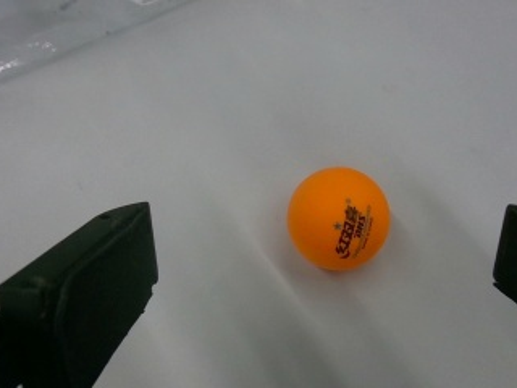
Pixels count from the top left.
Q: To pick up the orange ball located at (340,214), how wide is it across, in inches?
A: 1.5 inches
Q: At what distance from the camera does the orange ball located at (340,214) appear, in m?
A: 0.120 meters
